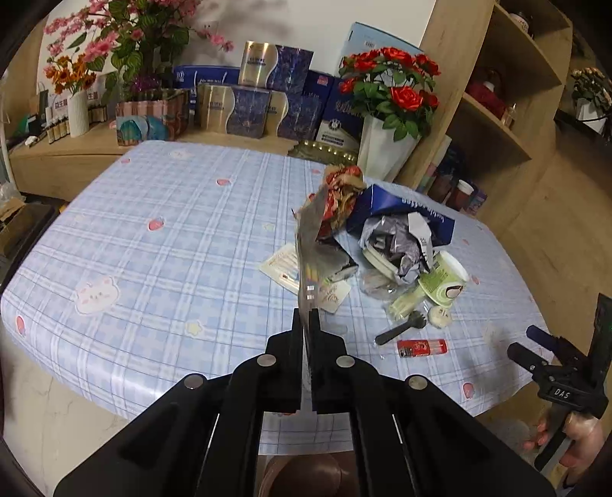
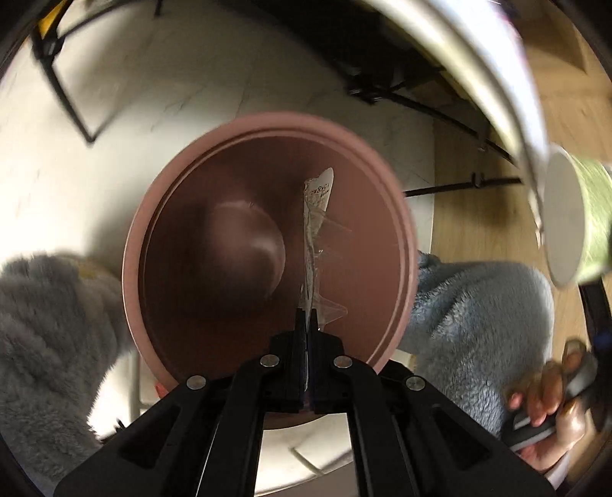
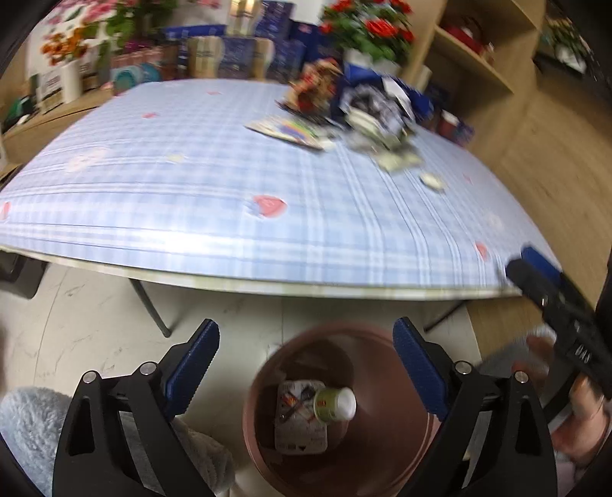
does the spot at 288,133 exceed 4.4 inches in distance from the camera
yep

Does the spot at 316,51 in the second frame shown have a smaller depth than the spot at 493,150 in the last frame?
yep

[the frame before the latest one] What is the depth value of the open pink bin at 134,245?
about 4 inches

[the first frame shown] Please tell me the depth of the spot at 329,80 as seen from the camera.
about 25 inches

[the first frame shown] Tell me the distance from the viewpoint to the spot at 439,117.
about 19 inches

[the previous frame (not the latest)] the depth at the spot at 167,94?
about 14 inches

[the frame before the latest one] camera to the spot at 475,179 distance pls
about 17 inches

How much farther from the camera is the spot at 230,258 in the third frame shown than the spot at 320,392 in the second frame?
3 inches

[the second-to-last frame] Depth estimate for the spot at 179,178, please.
about 5 inches

